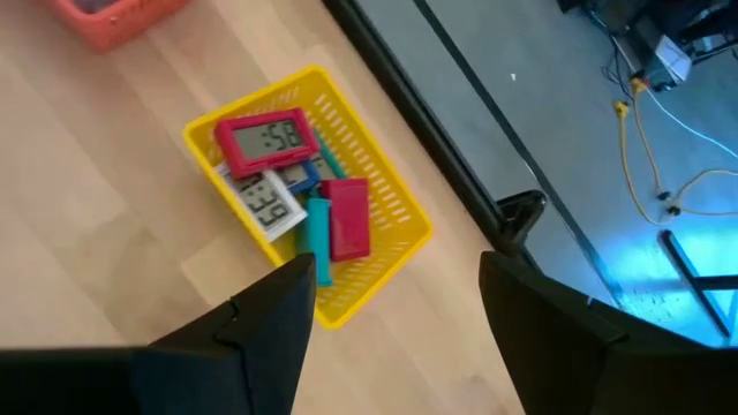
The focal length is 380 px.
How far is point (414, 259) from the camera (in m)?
0.340
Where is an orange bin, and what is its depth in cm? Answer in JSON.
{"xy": [106, 28], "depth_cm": 22.9}
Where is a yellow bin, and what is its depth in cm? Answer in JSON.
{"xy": [306, 91], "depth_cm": 28.0}
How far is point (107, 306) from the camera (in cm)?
22.7
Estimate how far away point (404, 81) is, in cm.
36.2
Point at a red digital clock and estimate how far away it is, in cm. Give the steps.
Pixel: (268, 140)
Opposite edges: (223, 151), (310, 127)
Size in the image = √((310 − 223)² + (151 − 127)²) = 90 px
Real size ≈ 6.2 cm
Depth = focal length × real size / size in the image = 380 × 6.2 / 90 = 26.2 cm
